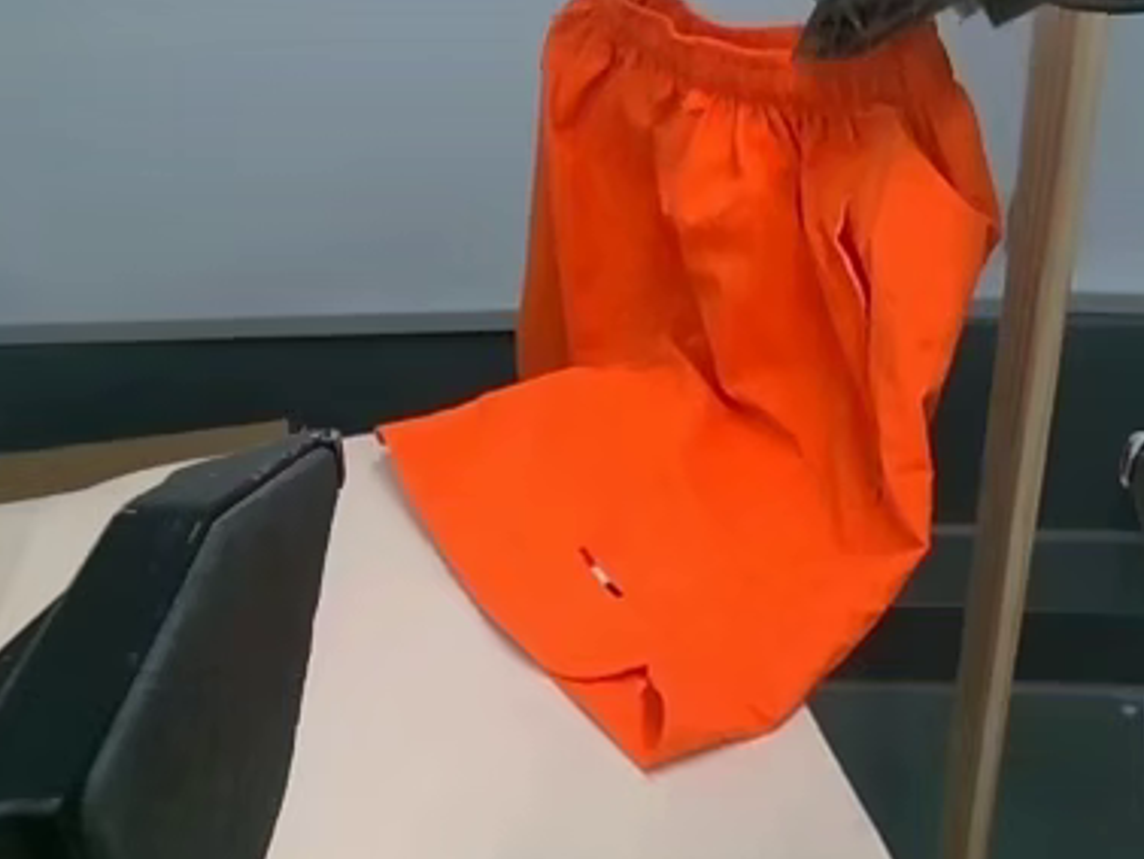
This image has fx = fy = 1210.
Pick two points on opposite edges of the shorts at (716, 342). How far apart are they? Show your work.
Physical size ≈ 29.3 cm
Endpoints: (570, 693), (834, 60)
Size in the image = √((834 − 570)² + (693 − 60)²) = 686 px
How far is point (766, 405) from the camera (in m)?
0.576
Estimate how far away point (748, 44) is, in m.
0.568
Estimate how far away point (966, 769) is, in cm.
81.9
